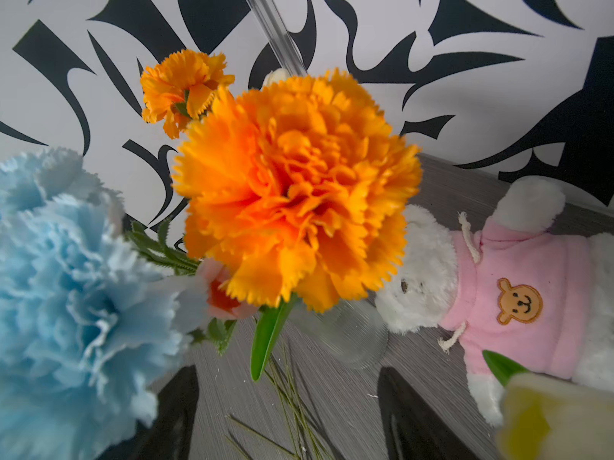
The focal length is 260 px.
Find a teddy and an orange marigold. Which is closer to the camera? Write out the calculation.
Teddy: pixel (535, 296), depth ~ 22.2 cm
Orange marigold: pixel (297, 176), depth ~ 6.8 cm
Depths: 6.8 < 22.2
Closer: orange marigold
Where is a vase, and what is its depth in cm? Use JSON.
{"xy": [361, 337], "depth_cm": 29.5}
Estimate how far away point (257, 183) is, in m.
0.07
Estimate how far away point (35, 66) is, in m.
0.39
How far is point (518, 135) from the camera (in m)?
0.33
